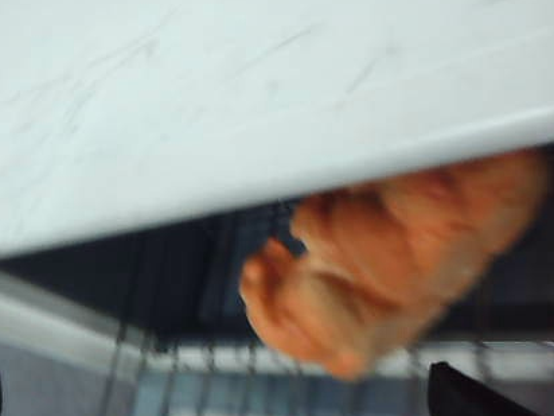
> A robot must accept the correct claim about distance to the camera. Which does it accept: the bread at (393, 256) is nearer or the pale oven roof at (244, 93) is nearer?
The pale oven roof is nearer
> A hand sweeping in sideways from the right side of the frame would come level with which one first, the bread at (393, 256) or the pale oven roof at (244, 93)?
The bread
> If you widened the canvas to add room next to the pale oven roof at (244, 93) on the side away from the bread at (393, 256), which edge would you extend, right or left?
Left
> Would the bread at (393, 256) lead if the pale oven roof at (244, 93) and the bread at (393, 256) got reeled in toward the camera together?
No
